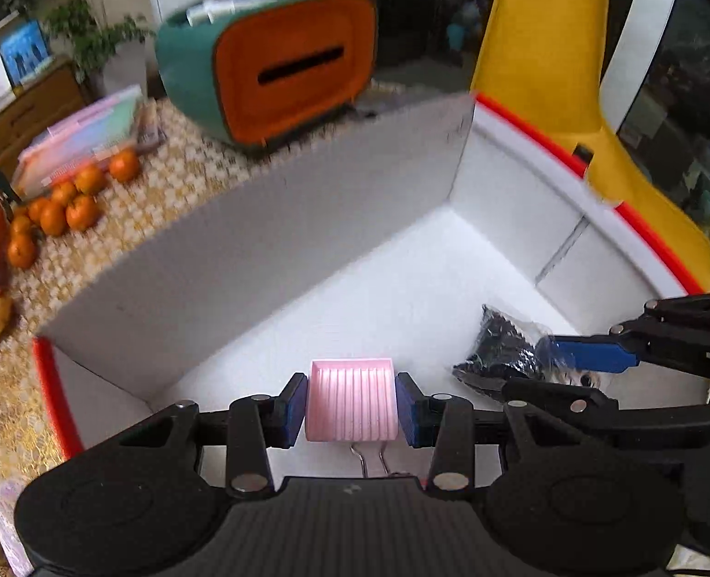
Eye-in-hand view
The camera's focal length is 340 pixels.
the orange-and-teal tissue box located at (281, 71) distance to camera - 24.7 cm
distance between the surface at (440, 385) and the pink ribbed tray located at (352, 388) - 7.8 cm
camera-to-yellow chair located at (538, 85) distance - 31.5 cm
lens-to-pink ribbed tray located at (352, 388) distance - 14.2 cm
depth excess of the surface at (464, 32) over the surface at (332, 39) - 144.1 cm
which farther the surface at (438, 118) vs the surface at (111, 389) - the surface at (438, 118)
